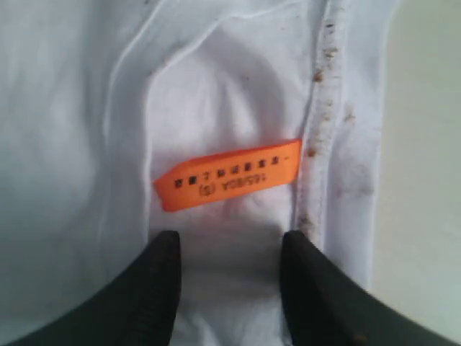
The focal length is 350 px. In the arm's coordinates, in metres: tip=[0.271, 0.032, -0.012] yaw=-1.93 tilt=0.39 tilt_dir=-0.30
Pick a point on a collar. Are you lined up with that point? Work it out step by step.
Collar: at (320, 130)
Going straight down, the gripper lands at: (233, 256)
Offset right in the image ≈ 0.029 m
Offset up in the image ≈ 0.044 m
Image right, in the arm's axes = (cos(yaw), sin(yaw)) = (cos(-1.93), sin(-1.93)) = (-0.352, -0.936)
Image up, in the arm's axes = (-sin(yaw), cos(yaw)) = (0.936, -0.352)
Move = offset right × image right + offset up × image up = 0.029 × (-0.352, -0.936) + 0.044 × (0.936, -0.352) = (0.031, -0.043) m
Target = tip + move = (0.271, 0.032) + (0.031, -0.043) = (0.302, -0.011) m
Length of the move = √(0.031² + (-0.043)²) = 0.053 m
Lined up (within 0.02 m)? 0.053 ≥ 0.02, so no
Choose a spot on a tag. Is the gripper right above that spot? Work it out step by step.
Tag: at (227, 174)
Going straight down, the gripper lands at: (233, 256)
Offset right in the image ≈ -0.002 m
Offset up in the image ≈ 0.028 m
Image right, in the arm's axes = (cos(yaw), sin(yaw)) = (cos(-1.93), sin(-1.93)) = (-0.352, -0.936)
Image up, in the arm's axes = (-sin(yaw), cos(yaw)) = (0.936, -0.352)
Move = offset right × image right + offset up × image up = -0.002 × (-0.352, -0.936) + 0.028 × (0.936, -0.352) = (0.027, -0.008) m
Target = tip + move = (0.271, 0.032) + (0.027, -0.008) = (0.298, 0.024) m
Length of the move = √(0.027² + (-0.008)²) = 0.028 m
Lined up (within 0.02 m)? 0.028 ≥ 0.02, so no
